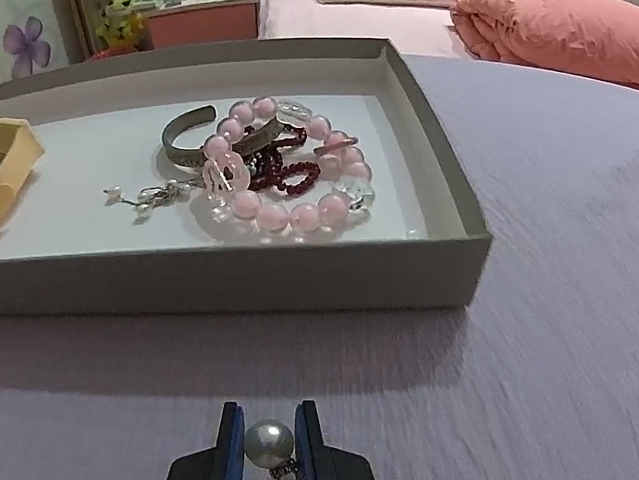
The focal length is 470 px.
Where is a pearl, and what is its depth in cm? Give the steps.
Location: (268, 441)
Endpoints: (259, 421), (277, 466)
Apparent span = sqrt((277 - 259)^2 + (466 - 421)^2) = 48 px
Actual span: about 1.2 cm
Distance = focal length * actual span / apparent span = 470 * 1.2 / 48 = 11.8 cm
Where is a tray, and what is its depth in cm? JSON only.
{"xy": [66, 225], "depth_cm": 21.3}
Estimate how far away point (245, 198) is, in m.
0.19
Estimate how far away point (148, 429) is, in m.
0.14
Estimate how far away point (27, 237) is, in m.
0.21
